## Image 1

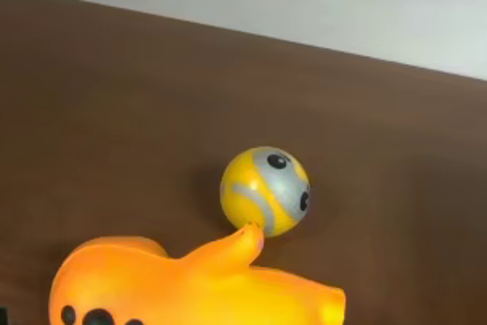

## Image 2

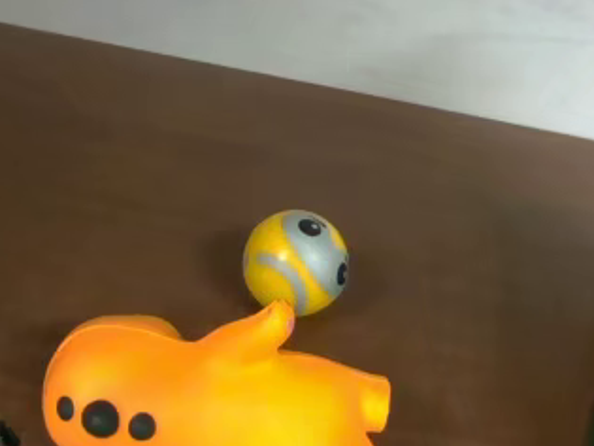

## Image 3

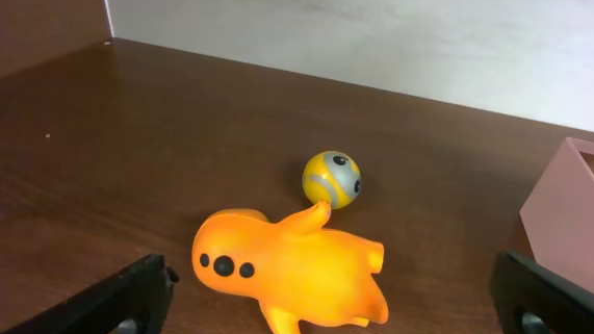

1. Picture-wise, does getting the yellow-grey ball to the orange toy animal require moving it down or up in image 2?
down
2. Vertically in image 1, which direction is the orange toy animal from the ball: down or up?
down
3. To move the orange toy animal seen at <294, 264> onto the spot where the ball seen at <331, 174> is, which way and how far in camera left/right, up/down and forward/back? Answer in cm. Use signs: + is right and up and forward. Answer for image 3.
[2.2, 5.1, 9.2]
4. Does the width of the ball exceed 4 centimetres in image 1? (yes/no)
Yes
